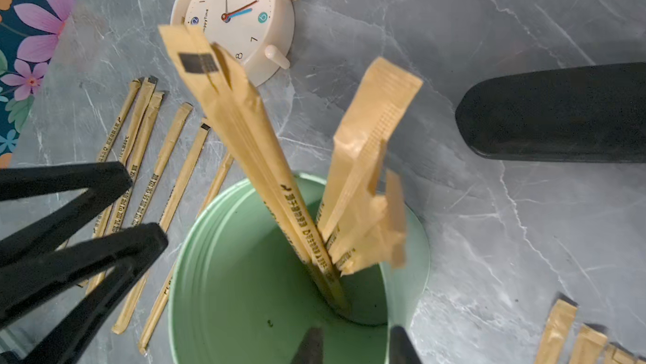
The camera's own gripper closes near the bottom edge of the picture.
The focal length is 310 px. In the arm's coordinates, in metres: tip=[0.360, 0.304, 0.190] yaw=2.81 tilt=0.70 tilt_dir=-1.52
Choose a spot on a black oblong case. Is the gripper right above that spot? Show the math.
Black oblong case: at (600, 110)
Spot straight below the gripper: (347, 344)
Offset right in the image: about 0.126 m
Offset up in the image: about 0.103 m
Image right, in the arm's axes = (cos(yaw), sin(yaw)) = (cos(2.81), sin(2.81)) = (-0.946, 0.326)
Image up, in the arm's axes = (-sin(yaw), cos(yaw)) = (-0.326, -0.946)
Move = offset right * image right + offset up * image up = 0.126 * (-0.946, 0.326) + 0.103 * (-0.326, -0.946) = (-0.153, -0.056) m
Target = tip + move = (0.360, 0.304) + (-0.153, -0.056) = (0.207, 0.248) m
Distance to move = sqrt((-0.153)^2 + (-0.056)^2) = 0.163 m
Lined up (within 0.02 m)? 0.163 >= 0.02, so no
